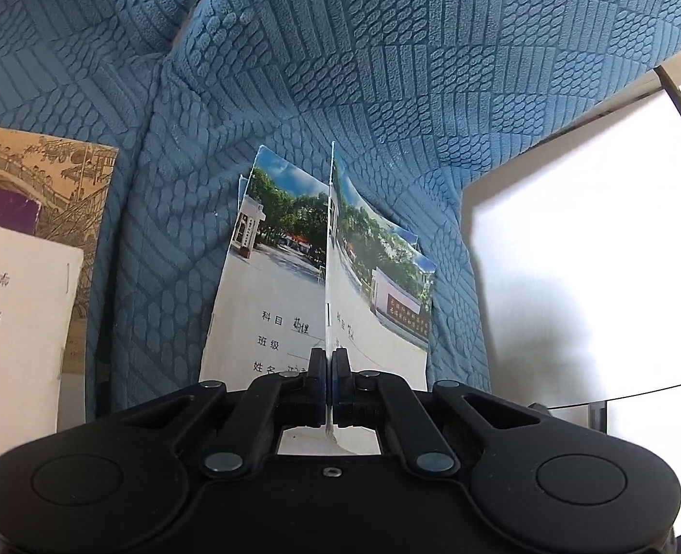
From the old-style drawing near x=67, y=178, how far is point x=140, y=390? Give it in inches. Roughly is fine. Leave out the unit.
5
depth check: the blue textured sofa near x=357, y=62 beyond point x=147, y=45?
yes
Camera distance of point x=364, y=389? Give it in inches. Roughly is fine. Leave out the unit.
4
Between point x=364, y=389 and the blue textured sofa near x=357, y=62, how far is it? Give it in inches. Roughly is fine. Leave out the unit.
10
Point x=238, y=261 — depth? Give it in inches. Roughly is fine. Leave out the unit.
8
